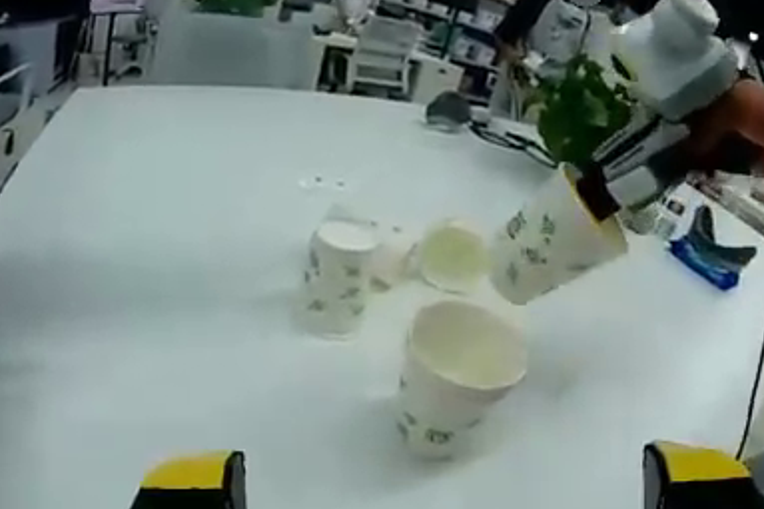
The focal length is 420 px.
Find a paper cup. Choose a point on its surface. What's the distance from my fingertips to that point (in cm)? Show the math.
Where the fingertips would meet: pixel (433, 420), depth ≈ 12.4 cm
Paper cup: pixel (340, 256), depth ≈ 31.6 cm
Ahead = object depth - fingertip depth = 31.6 - 12.4 = 19.2 cm
Right of the fingertips ≈ -7.5 cm
Down from the fingertips ≈ -5.2 cm
Distance = √(ahead² + right² + down²) = √(19.2² + (-7.5)² + (-5.2)²) = 21.3 cm
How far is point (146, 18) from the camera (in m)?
2.887
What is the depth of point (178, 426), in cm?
22.9
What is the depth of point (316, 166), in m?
0.640
